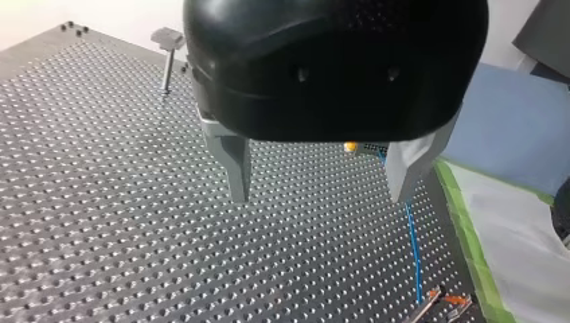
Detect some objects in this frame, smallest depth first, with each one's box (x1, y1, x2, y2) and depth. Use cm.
green tape: [434, 160, 515, 323], 56.6 cm
white paper sheet: [449, 164, 570, 323], 70.1 cm
green tape: [438, 156, 554, 206], 95.7 cm

